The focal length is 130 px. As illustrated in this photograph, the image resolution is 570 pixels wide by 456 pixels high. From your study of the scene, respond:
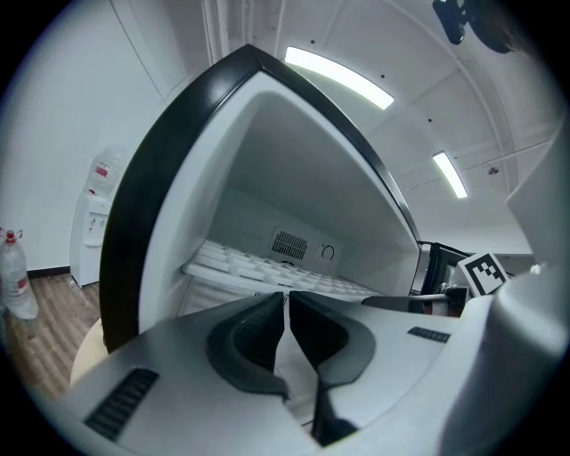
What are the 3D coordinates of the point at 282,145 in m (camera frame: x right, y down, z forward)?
(-0.002, -0.066, 0.098)

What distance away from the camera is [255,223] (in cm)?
26.2

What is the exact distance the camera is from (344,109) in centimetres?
186.6

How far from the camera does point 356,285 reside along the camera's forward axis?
0.30 meters

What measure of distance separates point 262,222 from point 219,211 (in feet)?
0.28

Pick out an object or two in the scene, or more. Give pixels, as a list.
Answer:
- shelf (258, 266)

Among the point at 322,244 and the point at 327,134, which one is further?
the point at 322,244

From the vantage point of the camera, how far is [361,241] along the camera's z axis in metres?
0.31

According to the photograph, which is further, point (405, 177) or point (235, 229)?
point (405, 177)

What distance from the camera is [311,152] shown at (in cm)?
9.6

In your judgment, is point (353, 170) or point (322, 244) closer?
point (353, 170)

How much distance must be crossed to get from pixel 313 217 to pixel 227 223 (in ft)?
0.54

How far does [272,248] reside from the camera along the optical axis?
28.5 cm

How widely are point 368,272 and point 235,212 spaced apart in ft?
1.11

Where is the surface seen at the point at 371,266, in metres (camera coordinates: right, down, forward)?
(0.217, 0.099, 0.295)

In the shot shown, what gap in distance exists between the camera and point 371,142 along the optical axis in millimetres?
2282

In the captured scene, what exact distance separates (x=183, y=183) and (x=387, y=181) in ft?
0.52

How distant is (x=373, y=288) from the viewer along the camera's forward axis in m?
0.27
